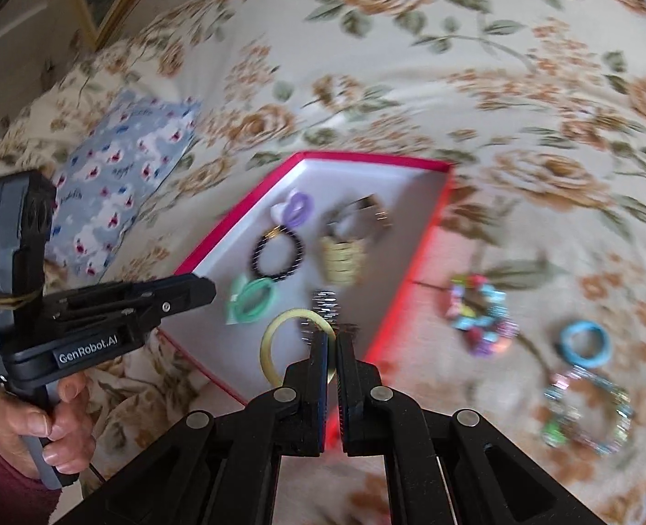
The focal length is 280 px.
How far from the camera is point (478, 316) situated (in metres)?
0.167

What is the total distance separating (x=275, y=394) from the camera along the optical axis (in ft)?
0.254

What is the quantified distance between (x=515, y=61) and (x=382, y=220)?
16.08 inches

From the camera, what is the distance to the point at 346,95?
0.463 meters

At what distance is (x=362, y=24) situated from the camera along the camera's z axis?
1.239 feet

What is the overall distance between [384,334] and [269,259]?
0.150 m

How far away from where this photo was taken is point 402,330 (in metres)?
0.185

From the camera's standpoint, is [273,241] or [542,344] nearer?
[542,344]

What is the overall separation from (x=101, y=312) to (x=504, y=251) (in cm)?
28.1

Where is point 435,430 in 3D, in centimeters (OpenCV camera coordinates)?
(3.1, 4.7, 6.5)

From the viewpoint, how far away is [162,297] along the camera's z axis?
0.481 ft

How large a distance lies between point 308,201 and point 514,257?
0.717ft

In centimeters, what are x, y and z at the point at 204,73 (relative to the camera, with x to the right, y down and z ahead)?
(-30.8, -48.6, 56.1)

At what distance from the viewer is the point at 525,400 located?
0.387 ft

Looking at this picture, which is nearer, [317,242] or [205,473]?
[205,473]

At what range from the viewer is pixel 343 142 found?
429mm

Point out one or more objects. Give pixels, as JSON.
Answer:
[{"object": "pale yellow bangle", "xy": [293, 344]}, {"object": "blue ring", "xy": [584, 343]}, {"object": "multicoloured bead bracelet", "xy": [480, 316]}, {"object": "pastel bead bracelet", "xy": [588, 410]}]
